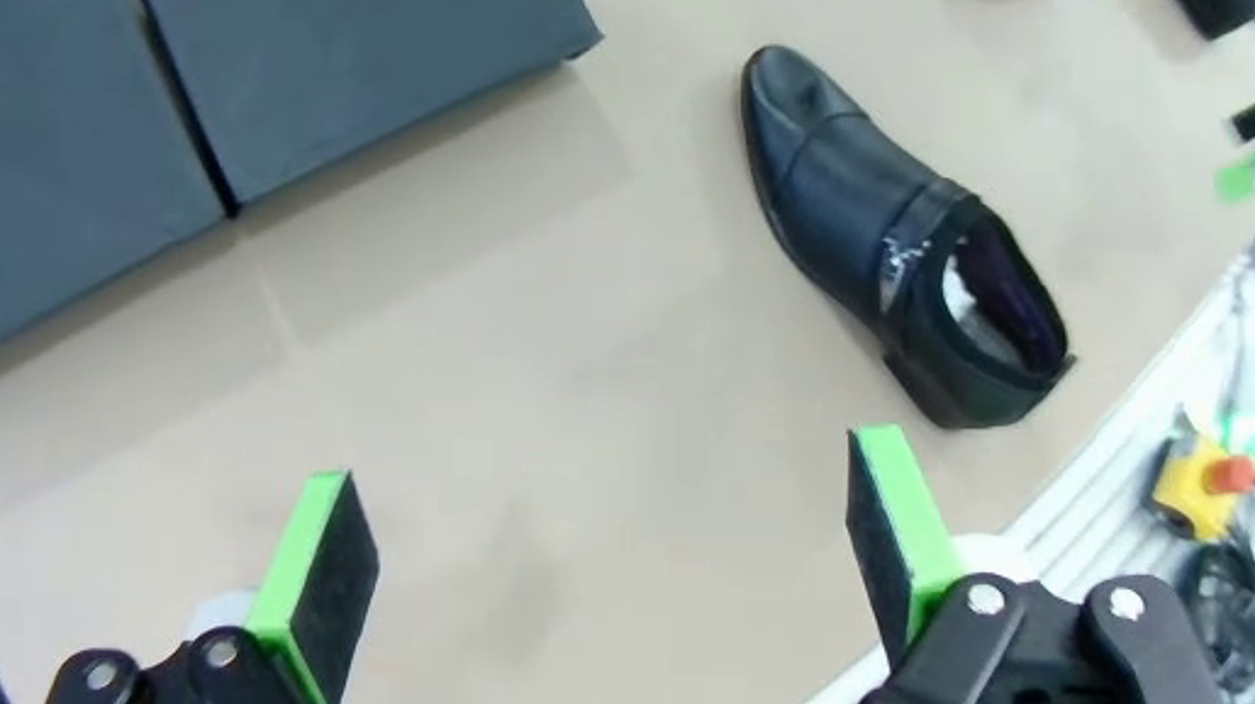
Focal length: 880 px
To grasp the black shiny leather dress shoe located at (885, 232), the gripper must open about 9.8 cm.
